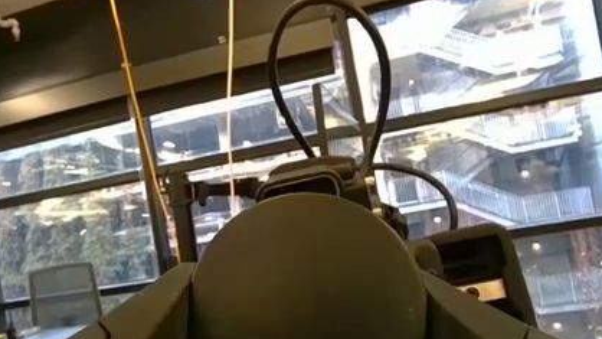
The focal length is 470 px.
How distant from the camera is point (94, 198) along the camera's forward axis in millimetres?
3410

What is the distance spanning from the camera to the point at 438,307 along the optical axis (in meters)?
0.085

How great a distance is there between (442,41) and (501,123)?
66.5 cm

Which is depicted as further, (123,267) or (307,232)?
(123,267)

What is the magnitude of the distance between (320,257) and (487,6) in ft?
11.564

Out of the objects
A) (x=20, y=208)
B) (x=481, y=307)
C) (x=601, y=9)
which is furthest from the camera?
(x=20, y=208)

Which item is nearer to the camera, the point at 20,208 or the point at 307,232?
the point at 307,232

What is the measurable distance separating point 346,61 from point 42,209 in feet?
8.350

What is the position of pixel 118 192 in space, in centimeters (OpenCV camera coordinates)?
(-137.8, 17.2, 339.5)

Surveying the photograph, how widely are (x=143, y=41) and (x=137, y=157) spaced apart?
83.4 cm

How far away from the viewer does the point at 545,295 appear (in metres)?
3.155

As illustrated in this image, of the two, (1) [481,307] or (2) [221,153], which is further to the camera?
(2) [221,153]

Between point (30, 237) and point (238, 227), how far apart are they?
3.991 m

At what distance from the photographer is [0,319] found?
3397 millimetres

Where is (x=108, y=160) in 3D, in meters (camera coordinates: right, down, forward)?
(-1.460, -0.067, 3.413)

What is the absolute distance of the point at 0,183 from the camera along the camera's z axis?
349.2cm

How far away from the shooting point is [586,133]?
316.2 cm

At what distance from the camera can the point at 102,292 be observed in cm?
334.2

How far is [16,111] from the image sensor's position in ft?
10.801

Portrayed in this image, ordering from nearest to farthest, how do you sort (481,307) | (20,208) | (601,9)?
1. (481,307)
2. (601,9)
3. (20,208)

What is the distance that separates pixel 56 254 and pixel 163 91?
4.988ft

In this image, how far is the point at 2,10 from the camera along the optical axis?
10.655 ft

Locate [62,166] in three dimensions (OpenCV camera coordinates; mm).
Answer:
(-1850, -26, 3448)
